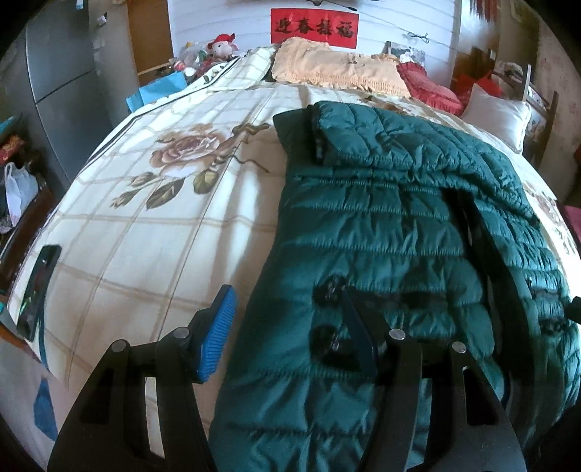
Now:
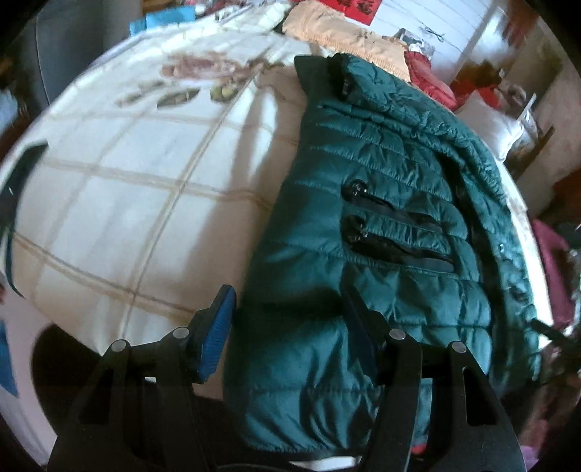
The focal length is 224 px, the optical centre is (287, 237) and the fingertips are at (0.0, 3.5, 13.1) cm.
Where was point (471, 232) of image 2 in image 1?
[487, 287]
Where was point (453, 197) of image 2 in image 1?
[465, 246]
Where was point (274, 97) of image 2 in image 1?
[256, 174]
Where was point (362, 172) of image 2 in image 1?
[341, 261]
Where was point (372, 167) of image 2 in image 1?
[355, 248]
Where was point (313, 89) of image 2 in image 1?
[290, 156]
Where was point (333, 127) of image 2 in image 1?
[311, 205]
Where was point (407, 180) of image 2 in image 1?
[403, 248]
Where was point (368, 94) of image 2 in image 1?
[344, 151]
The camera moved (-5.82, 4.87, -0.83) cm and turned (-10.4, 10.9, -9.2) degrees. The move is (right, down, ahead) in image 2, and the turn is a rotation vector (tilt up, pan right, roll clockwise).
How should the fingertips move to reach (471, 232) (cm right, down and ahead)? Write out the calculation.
In image 1: (487, 287)
Lens distortion: too large to triangulate
Depth ≈ 18.2 cm
Right of the camera ≈ 20.0 cm
Down from the camera ≈ -0.5 cm
Offset = (right, down, depth) - fingertips = (20.0, -0.5, 18.2) - (0.0, 3.5, 13.1) = (20.0, -4.0, 5.1) cm
Is that point where the fingertips would close? no
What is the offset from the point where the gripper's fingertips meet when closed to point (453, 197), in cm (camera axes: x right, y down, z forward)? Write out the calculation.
In image 1: (465, 246)
Lens distortion: too large to triangulate
Depth ≈ 20.9 cm
Right of the camera ≈ 19.8 cm
Down from the camera ≈ -4.8 cm
Offset = (right, down, depth) - fingertips = (19.8, -4.8, 20.9) - (0.0, 3.5, 13.1) = (19.8, -8.3, 7.8) cm
Is that point where the fingertips would close? no
